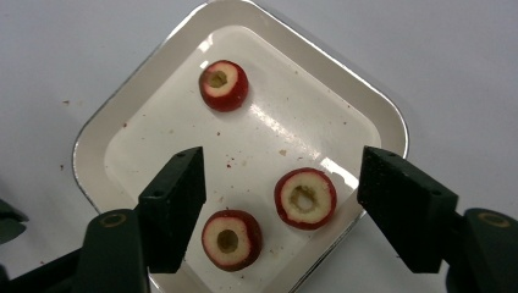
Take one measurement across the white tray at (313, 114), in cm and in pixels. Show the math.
Physical size ≈ 15.1 cm
Opposite edges: (137, 69), (332, 247)
Size in pixels = sqrt((332 - 137)^2 + (247 - 69)^2) = 264 px
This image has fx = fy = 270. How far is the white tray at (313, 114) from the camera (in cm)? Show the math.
Depth = focal length * physical size / size in pixels = 270 * 15.1 / 264 = 15.4 cm
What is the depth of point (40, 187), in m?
0.180
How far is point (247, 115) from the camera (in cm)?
16.1
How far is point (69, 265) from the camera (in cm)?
5.9
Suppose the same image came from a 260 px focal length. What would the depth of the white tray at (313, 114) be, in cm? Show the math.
Depth = focal length * physical size / size in pixels = 260 * 15.1 / 264 = 14.9 cm
